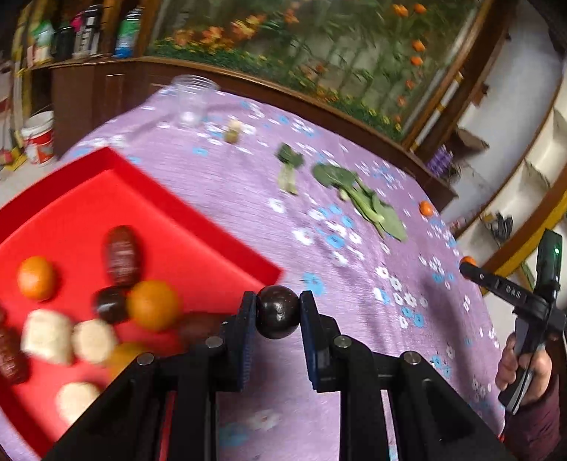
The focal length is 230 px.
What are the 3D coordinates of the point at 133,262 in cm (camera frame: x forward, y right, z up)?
(13.8, -10.8, -2.3)

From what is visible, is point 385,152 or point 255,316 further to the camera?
point 385,152

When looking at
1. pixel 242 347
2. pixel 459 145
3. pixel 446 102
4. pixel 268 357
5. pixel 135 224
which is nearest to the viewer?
pixel 242 347

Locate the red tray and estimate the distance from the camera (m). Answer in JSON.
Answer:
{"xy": [190, 210], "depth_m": 0.185}

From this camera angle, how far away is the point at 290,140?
0.483 meters

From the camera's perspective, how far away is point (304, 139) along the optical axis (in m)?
0.525

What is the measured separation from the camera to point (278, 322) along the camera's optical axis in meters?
0.106

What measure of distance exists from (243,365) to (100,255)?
0.532ft

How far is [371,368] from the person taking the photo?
0.056m

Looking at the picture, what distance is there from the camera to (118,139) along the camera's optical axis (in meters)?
0.249

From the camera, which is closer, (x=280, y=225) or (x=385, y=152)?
(x=280, y=225)

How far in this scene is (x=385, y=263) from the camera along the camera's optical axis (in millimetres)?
309

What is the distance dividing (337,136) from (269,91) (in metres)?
0.677

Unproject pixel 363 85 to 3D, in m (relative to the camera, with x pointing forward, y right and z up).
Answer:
(1.152, 0.497, 0.896)

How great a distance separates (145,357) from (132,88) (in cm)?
149.8

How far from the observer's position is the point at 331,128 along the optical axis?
125.8cm

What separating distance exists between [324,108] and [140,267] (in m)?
1.286

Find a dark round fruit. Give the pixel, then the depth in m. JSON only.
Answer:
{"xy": [278, 312], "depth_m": 0.107}

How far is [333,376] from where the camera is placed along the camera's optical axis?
0.061 metres
